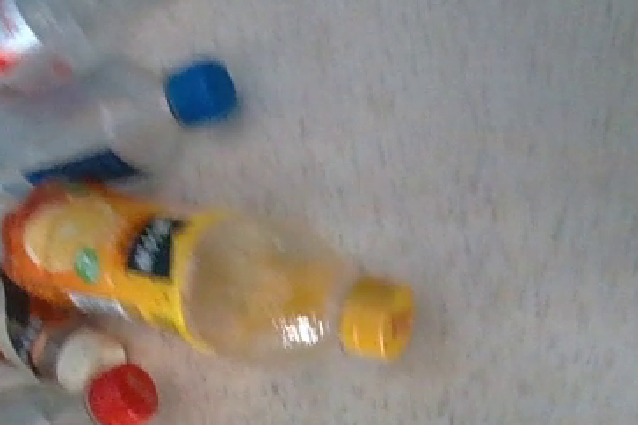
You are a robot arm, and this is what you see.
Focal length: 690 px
Input: In OpenGL-style texture coordinates with v = 0 at the bottom of the image, which has the smaller v, the blue-capped bottle at (111, 125) or the red cap at (123, 392)?
Output: The red cap.
Input: A tight bounding box around the orange-juice bottle at (245, 287) must grow to also include the blue-capped bottle at (111, 125). Which side edge has to be pushed outward, the left or right one?
Output: Left.
Input: Hooking the red cap at (123, 392) and towing it rightward across the picture would take it which way, away from the centre or toward the centre?
Output: Toward the centre.
Input: If you sort the red cap at (123, 392) and the orange-juice bottle at (245, 287) by x ascending, which is at index 0, the orange-juice bottle at (245, 287) or the red cap at (123, 392)?
Output: The red cap.
Input: Assuming grippers parked at each side edge of the image and the closer one picks things up, will the right gripper pick up the blue-capped bottle at (111, 125)?
Output: No.
